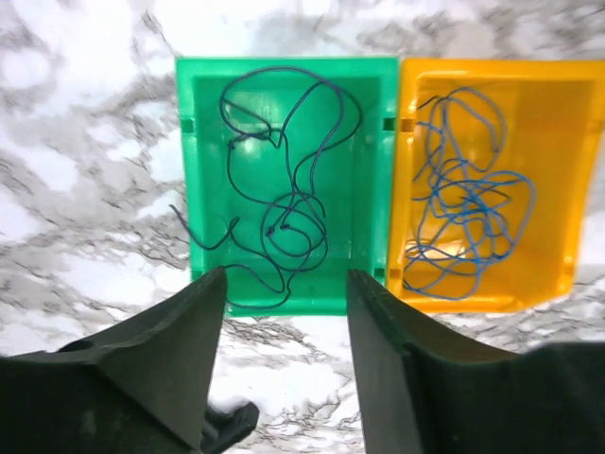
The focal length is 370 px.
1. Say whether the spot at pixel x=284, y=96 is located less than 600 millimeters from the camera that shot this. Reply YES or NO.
YES
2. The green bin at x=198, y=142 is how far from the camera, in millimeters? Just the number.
205
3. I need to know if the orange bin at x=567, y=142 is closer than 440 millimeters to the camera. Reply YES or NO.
YES
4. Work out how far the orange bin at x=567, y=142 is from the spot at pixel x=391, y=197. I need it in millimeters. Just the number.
114
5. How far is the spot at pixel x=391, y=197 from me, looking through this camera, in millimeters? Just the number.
216
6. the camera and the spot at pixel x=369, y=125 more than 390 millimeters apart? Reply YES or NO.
NO
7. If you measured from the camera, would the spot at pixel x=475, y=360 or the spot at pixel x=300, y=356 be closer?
spot at pixel x=475, y=360
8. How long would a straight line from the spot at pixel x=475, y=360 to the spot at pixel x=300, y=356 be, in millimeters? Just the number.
291
